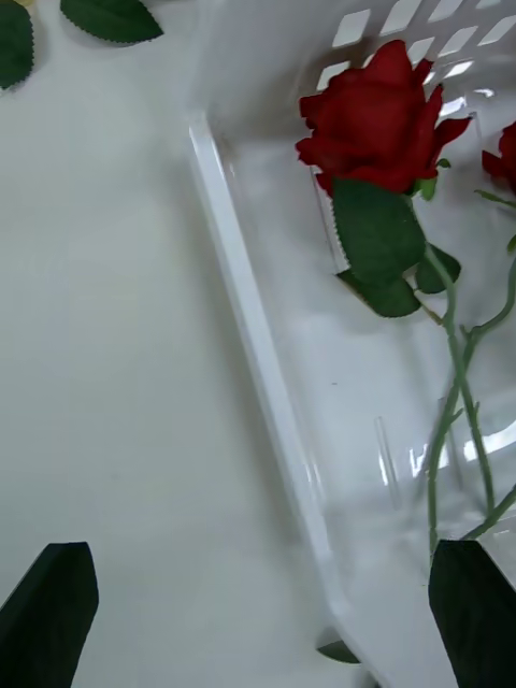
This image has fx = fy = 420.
**Camera-to-red flower seen at <376, 117> range?**
That's 0.193 m.

**What's the distance to the spot at <112, 617> from the camera position?**
The camera is 0.312 m from the spot at <112, 617>.

**What depth would a depth sensor at the camera report for the spot at <435, 534>?**
It's about 0.306 m away.

**From the camera, how far is the spot at <156, 33>?**
Depth: 0.253 m.

**Measure the straight-line distance from the red flower seen at <376, 117> to the spot at <435, 534>.**
Looks like 0.279 m.

**Give me the direct distance from the spot at <287, 166> to the spot at <156, 33>.**
That's roughly 0.111 m.

**0.4 m: is the spot at <32, 199> farther than that from the camera?**
no

